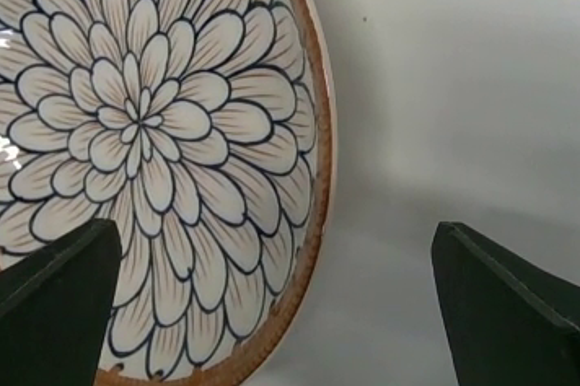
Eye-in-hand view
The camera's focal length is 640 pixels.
Operator: Can you tell me the distance from the gripper's fingers to the petal-patterned plate at pixel (131, 62)? Answer in a sentence.
Robot: The Euclidean distance from the gripper fingertips to the petal-patterned plate at pixel (131, 62) is 118 mm.
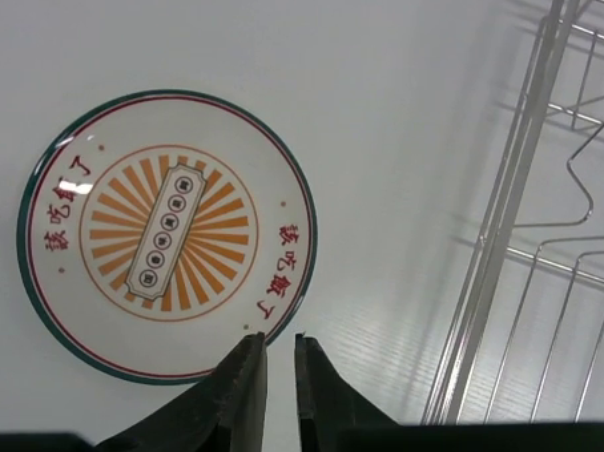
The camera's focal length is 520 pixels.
Operator: Can you tell me the distance from the gripper's fingers to the rack at pixel (587, 315)? Answer in a sentence.
Robot: The Euclidean distance from the gripper fingertips to the rack at pixel (587, 315) is 308 mm.
